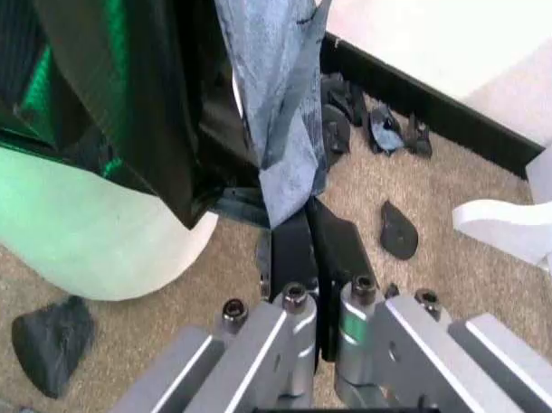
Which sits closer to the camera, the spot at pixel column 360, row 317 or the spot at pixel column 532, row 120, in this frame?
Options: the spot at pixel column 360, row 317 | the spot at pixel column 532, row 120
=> the spot at pixel column 360, row 317
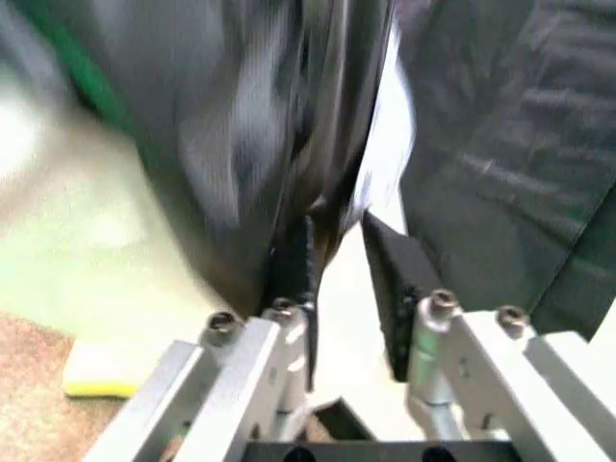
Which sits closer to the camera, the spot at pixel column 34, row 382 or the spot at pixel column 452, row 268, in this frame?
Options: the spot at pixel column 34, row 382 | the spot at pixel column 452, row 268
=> the spot at pixel column 452, row 268
